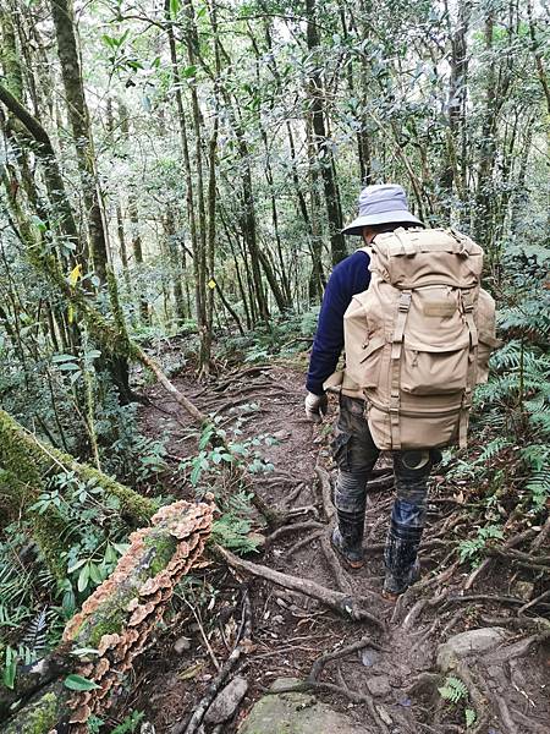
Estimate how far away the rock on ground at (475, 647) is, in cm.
261.7
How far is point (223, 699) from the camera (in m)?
2.693
